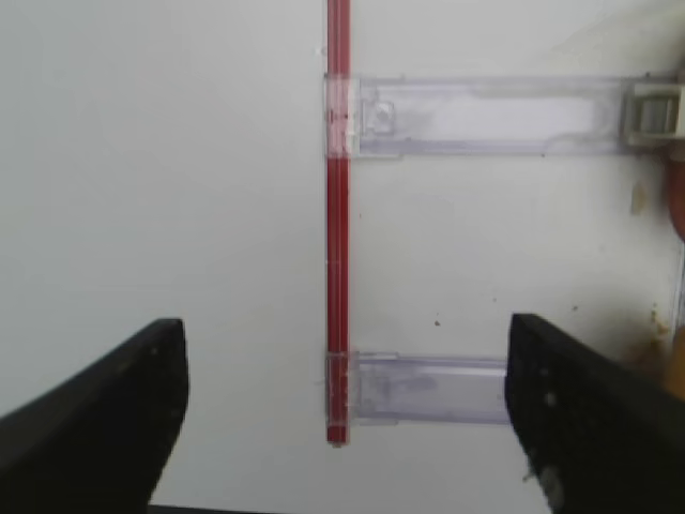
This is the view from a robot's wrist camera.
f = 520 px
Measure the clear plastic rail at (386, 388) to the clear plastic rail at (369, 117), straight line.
0.138 m
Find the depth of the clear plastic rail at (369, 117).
0.247 m
